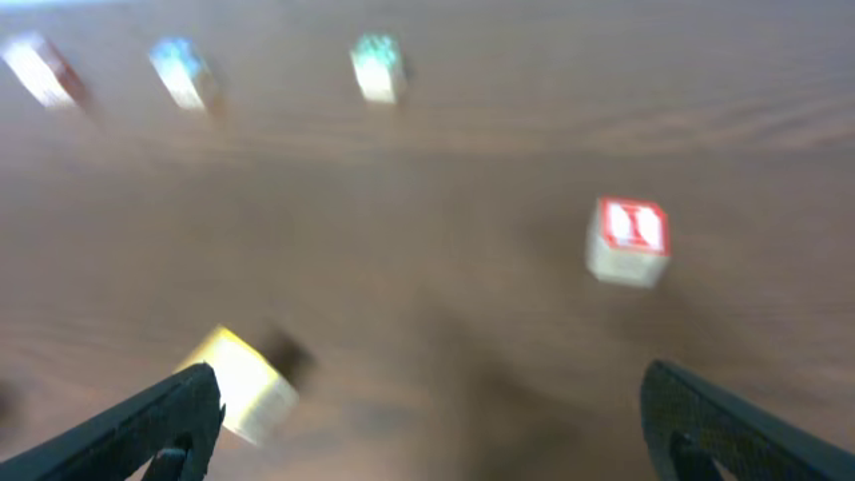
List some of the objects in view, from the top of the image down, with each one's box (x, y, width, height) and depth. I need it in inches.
- red and white cube: [3, 32, 80, 76], 15.8 in
- green and white cube: [351, 33, 54, 70], 13.6 in
- blue and white cube: [150, 37, 66, 73], 14.5 in
- red and white cube: [586, 198, 85, 89], 8.6 in
- yellow and white cube: [178, 326, 121, 119], 7.5 in

